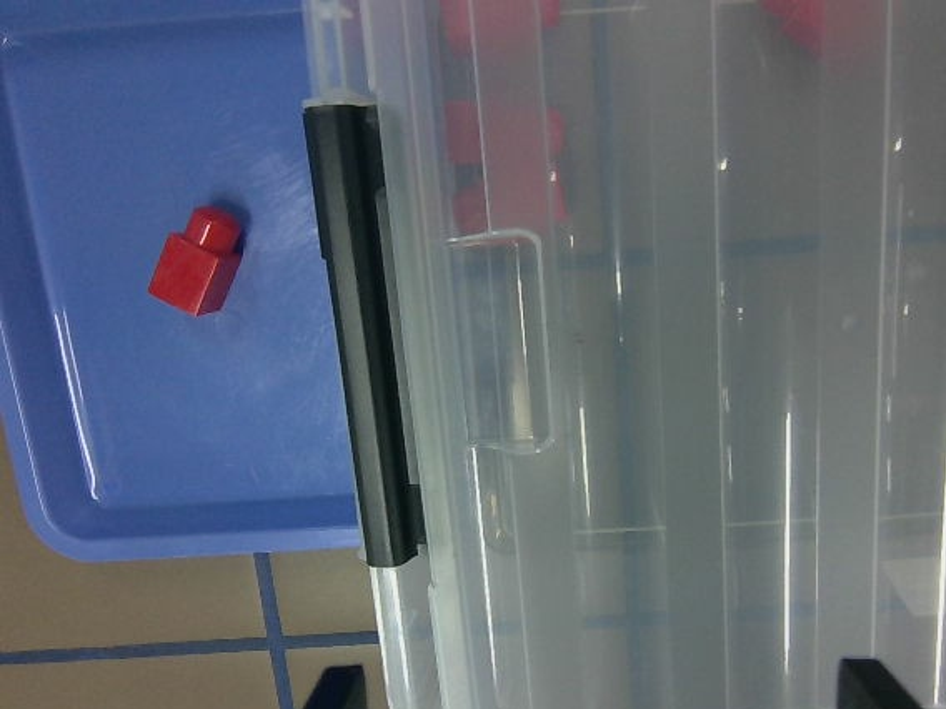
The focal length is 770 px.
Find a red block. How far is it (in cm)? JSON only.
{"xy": [195, 267], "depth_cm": 42.4}
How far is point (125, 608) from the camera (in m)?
0.510
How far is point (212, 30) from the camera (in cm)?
42.5
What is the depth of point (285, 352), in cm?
46.6
